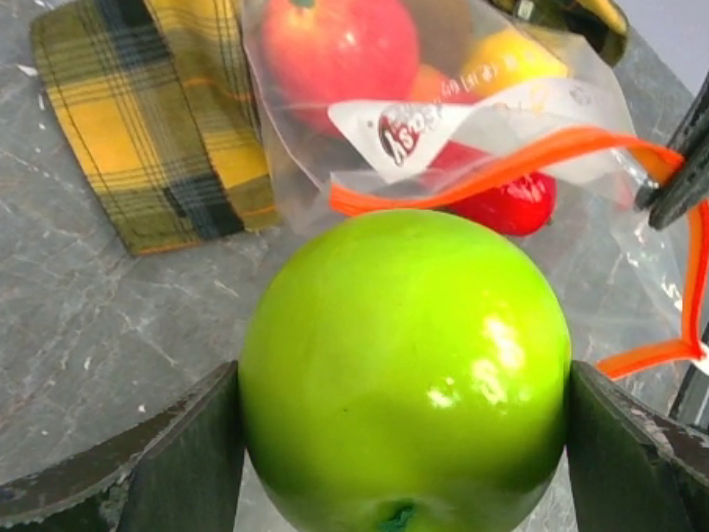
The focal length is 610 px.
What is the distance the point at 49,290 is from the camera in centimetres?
25.6

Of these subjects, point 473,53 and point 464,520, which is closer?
point 464,520

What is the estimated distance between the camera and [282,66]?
0.278 meters

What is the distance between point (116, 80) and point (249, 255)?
3.88 inches

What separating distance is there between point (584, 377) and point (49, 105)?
26.7 cm

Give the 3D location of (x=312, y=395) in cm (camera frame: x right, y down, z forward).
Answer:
(-0.7, 2.4, 11.2)

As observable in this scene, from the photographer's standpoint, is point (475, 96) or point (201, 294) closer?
point (475, 96)

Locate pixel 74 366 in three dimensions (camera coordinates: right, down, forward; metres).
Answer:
(-0.108, 0.039, 0.246)

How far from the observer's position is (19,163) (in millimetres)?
274

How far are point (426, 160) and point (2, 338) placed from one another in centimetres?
17.2

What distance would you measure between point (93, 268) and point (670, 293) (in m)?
0.380

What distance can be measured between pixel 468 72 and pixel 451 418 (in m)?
0.180

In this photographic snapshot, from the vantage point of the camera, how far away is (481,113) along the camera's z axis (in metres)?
0.194

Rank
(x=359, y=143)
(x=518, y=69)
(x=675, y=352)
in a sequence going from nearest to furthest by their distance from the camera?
(x=359, y=143) < (x=518, y=69) < (x=675, y=352)

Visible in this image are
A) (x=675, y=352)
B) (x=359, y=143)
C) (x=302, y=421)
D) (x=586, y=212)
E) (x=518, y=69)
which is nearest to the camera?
(x=302, y=421)

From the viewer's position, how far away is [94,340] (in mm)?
254

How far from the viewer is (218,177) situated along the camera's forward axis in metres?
0.304

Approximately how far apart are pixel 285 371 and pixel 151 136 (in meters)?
0.215

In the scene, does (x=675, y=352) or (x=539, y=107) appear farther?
(x=675, y=352)

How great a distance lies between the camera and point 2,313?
24.5 cm

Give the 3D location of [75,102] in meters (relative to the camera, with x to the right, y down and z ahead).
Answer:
(-0.123, -0.073, 0.289)

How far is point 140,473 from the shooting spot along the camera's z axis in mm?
87

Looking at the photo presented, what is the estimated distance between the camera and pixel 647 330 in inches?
15.81
